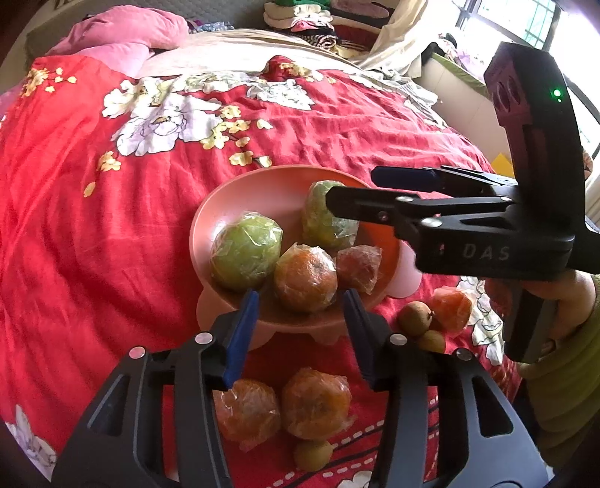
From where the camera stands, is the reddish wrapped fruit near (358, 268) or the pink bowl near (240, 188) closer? It's the reddish wrapped fruit.
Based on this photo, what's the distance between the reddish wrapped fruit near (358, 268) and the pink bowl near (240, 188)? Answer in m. About 0.107 m apart.
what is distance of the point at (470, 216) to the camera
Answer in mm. Its depth is about 75 mm.
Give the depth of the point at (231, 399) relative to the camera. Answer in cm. That's 9.0 cm.
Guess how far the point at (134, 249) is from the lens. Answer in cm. The point at (134, 249) sits about 13.2 cm away.
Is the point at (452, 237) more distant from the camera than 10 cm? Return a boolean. false
